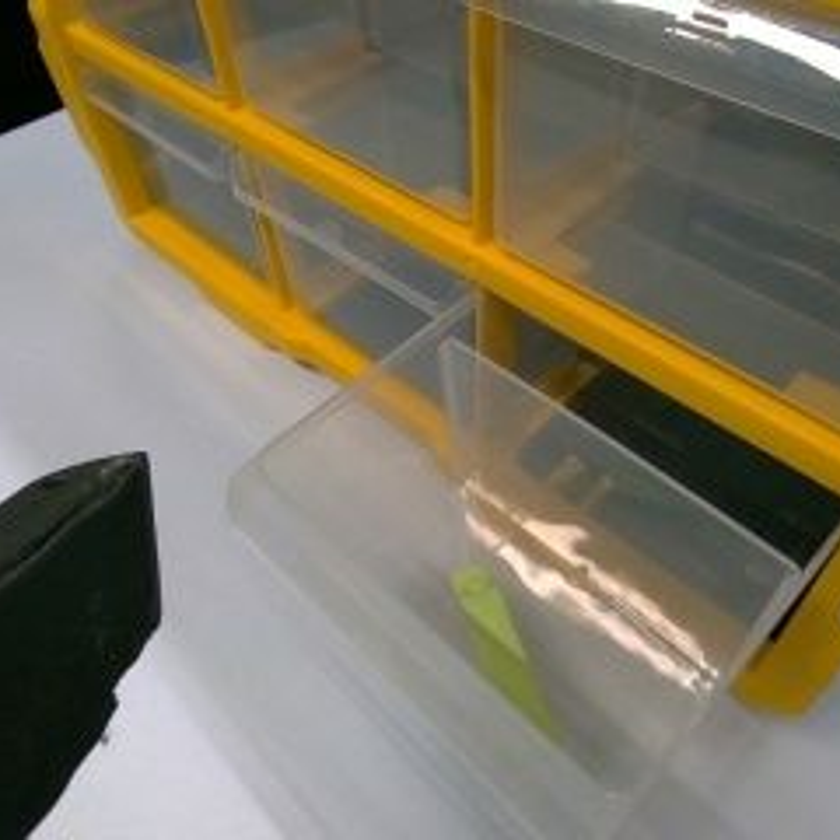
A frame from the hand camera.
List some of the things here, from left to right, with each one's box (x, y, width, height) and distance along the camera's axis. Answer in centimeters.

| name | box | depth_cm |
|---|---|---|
| clear plastic drawer | [84, 66, 186, 218] | 34.2 |
| clear plastic drawer | [228, 0, 241, 217] | 21.3 |
| clear plastic drawer | [231, 301, 571, 539] | 26.4 |
| clear plastic drawer | [234, 164, 238, 196] | 28.7 |
| green object | [452, 567, 104, 175] | 26.7 |

